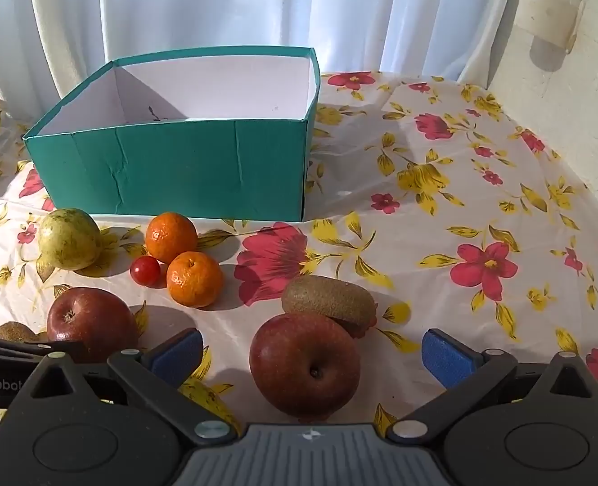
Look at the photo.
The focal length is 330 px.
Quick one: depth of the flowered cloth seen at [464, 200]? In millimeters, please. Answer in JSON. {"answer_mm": 357}
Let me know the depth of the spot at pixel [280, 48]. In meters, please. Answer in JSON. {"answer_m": 0.371}
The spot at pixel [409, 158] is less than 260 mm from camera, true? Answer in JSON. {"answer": false}
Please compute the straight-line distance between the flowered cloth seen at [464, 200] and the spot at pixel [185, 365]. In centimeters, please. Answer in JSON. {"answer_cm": 35.2}
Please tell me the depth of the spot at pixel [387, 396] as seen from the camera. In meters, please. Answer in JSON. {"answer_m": 0.213}
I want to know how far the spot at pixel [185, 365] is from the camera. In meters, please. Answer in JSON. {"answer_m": 0.111}
